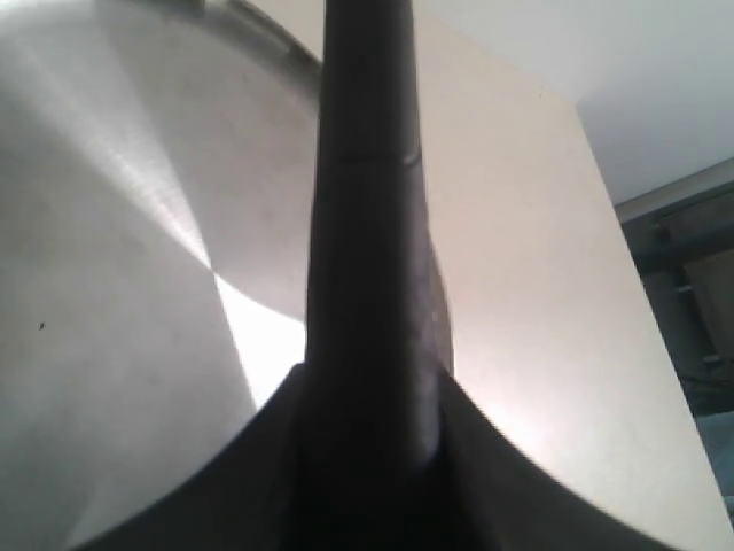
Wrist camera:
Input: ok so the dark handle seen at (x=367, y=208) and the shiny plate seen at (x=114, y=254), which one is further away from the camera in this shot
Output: Between the dark handle seen at (x=367, y=208) and the shiny plate seen at (x=114, y=254), the one lying at greater depth is the shiny plate.
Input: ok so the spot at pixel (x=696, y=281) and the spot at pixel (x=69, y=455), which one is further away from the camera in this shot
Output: Between the spot at pixel (x=696, y=281) and the spot at pixel (x=69, y=455), the one lying at greater depth is the spot at pixel (x=696, y=281).
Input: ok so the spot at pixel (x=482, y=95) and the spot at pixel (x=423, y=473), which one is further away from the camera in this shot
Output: Between the spot at pixel (x=482, y=95) and the spot at pixel (x=423, y=473), the one lying at greater depth is the spot at pixel (x=482, y=95).
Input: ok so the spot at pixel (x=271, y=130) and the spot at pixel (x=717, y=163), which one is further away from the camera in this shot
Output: Between the spot at pixel (x=271, y=130) and the spot at pixel (x=717, y=163), the one lying at greater depth is the spot at pixel (x=717, y=163).
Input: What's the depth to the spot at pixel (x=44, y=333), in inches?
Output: From the lens, the spot at pixel (x=44, y=333) is about 6.3in away.
